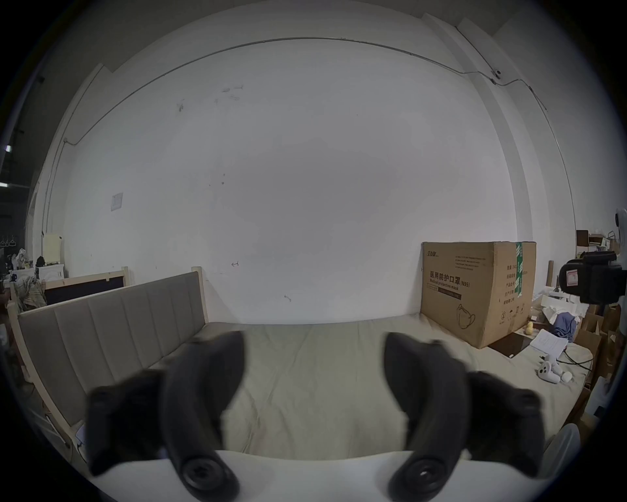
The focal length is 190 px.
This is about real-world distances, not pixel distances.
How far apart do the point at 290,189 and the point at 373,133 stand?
28.82 inches

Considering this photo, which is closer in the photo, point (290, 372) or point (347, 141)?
point (290, 372)

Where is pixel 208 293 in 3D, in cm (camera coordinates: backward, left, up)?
(-112.2, 71.8, -28.6)

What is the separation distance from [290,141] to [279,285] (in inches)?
37.57

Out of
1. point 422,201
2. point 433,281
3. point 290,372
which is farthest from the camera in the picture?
point 422,201

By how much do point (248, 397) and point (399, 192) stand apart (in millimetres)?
1357

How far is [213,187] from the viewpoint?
110.2cm

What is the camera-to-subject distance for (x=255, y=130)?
1.094 metres

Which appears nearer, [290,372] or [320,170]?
[290,372]

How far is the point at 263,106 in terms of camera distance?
108.7 centimetres

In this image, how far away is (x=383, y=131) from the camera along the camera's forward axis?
3.637 feet

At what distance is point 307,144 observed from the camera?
3.629 ft

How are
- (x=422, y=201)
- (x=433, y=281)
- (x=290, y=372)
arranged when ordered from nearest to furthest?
(x=290, y=372)
(x=433, y=281)
(x=422, y=201)

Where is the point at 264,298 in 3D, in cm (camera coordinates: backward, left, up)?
(-113.4, 31.5, -29.6)

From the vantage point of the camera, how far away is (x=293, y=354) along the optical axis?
0.755 meters

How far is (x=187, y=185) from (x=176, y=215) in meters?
0.230

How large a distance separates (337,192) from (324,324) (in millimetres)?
828

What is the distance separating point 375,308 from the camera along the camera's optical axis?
45.43 inches

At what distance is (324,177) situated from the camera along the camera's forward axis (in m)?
1.118

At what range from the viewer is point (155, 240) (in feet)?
3.594

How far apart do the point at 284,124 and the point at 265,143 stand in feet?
0.646

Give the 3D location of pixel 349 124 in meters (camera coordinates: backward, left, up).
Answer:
(-1.104, -0.252, 0.908)
